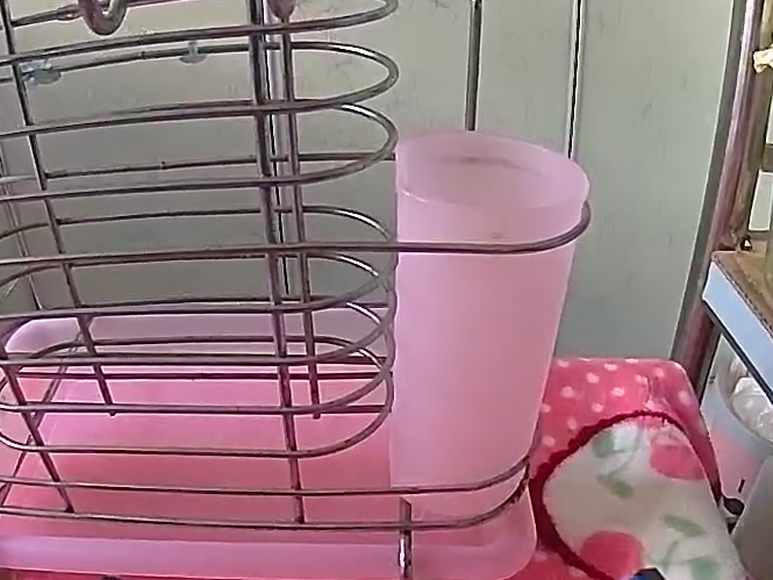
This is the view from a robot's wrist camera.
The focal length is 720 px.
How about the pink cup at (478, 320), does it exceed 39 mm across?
Yes.

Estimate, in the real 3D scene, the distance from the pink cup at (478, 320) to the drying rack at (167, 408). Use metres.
Approx. 0.164 m.

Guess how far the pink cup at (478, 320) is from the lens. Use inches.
Approx. 8.0 in.

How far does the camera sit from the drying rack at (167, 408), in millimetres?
Approx. 308 mm.

